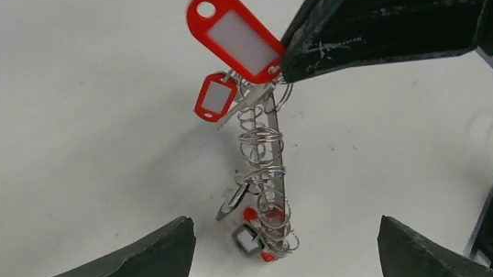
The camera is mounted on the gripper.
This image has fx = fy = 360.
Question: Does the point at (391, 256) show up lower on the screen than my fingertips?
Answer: yes

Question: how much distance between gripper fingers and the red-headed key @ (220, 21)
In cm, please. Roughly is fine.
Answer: 8 centimeters

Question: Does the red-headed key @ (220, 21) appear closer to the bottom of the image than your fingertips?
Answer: no

